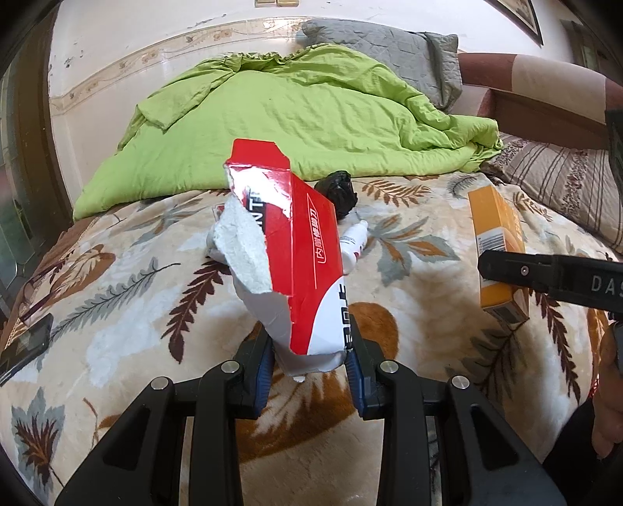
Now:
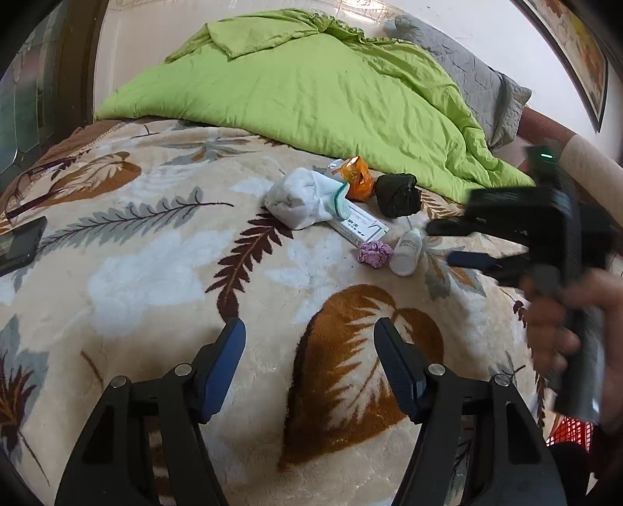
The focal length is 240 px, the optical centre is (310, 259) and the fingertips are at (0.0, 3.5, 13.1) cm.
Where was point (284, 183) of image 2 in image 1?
[212, 230]
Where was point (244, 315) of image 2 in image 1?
[188, 350]
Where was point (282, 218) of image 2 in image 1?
[220, 260]
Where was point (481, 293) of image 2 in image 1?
[452, 258]
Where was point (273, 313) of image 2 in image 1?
[212, 343]
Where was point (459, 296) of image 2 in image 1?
[423, 271]
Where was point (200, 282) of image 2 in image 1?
[156, 332]
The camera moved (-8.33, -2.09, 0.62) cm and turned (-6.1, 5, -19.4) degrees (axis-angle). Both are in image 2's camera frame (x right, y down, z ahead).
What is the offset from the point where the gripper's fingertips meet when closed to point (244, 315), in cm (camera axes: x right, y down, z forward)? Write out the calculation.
In image 1: (188, 350)
Lens distortion: too large to triangulate
Depth ≈ 15.3 cm
Right of the camera ≈ -4.4 cm
Down from the camera ≈ 3.8 cm
Offset = (right, down, depth) - fingertips = (-4.4, 3.8, 15.3) - (0.0, 3.5, 13.1) = (-4.4, 0.3, 2.2) cm
Would the fingertips close on that exact spot? no
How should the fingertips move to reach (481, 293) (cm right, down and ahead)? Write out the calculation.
In image 1: (452, 258)
Lens distortion: too large to triangulate
Depth ≈ 25.6 cm
Right of the camera ≈ 22.5 cm
Down from the camera ≈ 4.5 cm
Offset = (right, down, depth) - fingertips = (22.5, 4.5, 25.6) - (0.0, 3.5, 13.1) = (22.5, 1.0, 12.5) cm
Would the fingertips close on that exact spot? no
